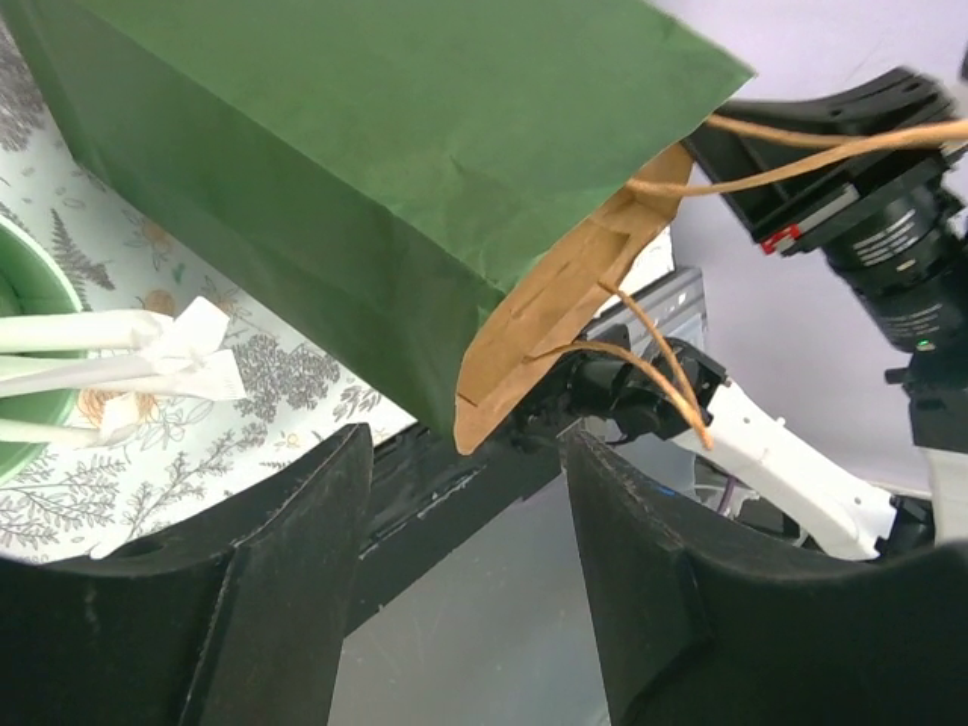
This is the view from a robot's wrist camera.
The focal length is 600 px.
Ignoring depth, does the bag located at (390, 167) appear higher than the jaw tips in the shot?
Yes.
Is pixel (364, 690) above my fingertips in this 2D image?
No.
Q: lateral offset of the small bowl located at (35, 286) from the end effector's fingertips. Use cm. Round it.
I'd say 15 centimetres left.
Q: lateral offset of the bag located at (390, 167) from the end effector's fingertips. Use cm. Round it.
I'd say 2 centimetres left.
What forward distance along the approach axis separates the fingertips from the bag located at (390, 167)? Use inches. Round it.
That'd be 3 inches.
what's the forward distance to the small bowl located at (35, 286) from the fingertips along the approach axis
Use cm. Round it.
Roughly 7 centimetres.
